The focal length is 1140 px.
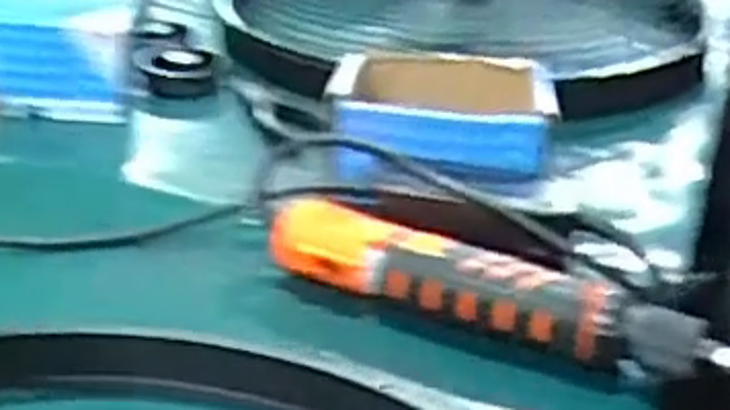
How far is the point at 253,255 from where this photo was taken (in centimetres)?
66.4

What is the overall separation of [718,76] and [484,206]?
1.127ft

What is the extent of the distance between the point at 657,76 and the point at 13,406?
0.561 m

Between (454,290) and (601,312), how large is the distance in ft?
0.239

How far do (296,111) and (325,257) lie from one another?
24.3 centimetres

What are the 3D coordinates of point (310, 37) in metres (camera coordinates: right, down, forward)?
(-0.044, -0.137, 0.929)

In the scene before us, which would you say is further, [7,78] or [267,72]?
[267,72]

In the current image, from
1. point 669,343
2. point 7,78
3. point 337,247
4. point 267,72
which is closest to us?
point 669,343

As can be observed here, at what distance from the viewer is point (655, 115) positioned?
2.805 ft

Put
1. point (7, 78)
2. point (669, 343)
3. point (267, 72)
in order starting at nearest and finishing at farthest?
point (669, 343) < point (7, 78) < point (267, 72)

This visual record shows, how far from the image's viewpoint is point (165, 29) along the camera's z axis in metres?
0.991

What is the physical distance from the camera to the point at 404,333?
613mm

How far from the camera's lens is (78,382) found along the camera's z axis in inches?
21.66

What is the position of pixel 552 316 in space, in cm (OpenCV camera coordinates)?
(9.2, 5.5, 58.4)

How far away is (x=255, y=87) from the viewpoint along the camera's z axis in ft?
2.895

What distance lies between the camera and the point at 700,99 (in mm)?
892

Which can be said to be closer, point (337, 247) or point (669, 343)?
point (669, 343)

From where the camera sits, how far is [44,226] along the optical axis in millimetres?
674

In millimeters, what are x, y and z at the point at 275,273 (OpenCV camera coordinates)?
(-50, 38, 645)

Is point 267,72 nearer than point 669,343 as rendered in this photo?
No

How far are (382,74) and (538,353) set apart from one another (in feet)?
0.821

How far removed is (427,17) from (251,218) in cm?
34.6

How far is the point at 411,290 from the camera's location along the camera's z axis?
614 millimetres
